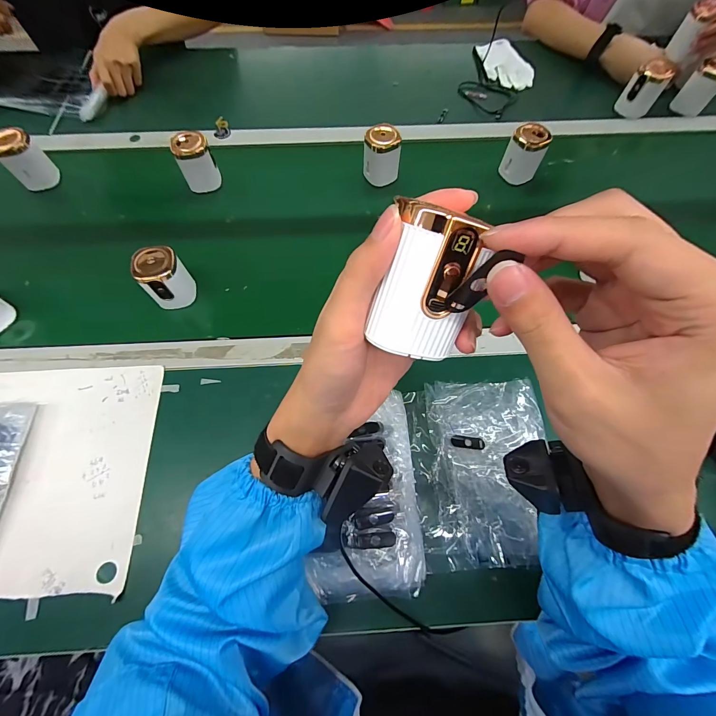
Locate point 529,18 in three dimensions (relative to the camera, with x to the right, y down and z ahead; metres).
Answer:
(0.397, -0.786, 0.800)

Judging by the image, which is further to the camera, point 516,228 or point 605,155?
point 605,155

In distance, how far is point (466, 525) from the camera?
1.257 ft

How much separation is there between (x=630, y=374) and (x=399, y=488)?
27.6 cm

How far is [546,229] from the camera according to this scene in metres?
0.124

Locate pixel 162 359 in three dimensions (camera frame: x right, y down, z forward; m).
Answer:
(-0.260, 0.002, 0.459)

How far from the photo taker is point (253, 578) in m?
0.234

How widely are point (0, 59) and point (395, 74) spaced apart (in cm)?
91.6

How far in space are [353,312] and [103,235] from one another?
80.6cm

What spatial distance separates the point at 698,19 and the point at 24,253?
1.337 m

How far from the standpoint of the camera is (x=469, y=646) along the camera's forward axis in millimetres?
445

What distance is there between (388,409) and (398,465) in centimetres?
6.9

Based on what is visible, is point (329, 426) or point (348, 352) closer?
point (348, 352)

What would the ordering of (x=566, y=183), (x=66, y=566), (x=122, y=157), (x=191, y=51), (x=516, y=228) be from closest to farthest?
(x=516, y=228), (x=66, y=566), (x=122, y=157), (x=191, y=51), (x=566, y=183)

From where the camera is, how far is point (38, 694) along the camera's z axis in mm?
450

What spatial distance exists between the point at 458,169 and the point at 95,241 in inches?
29.60

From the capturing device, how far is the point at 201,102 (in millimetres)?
778

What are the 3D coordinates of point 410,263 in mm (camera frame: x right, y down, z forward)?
(25, -45, 164)

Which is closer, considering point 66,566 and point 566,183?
point 66,566

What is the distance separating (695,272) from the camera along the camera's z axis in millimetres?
115

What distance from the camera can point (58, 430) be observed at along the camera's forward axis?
42.9 centimetres

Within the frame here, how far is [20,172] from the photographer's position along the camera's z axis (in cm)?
56.7

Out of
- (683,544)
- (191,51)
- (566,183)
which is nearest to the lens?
(683,544)
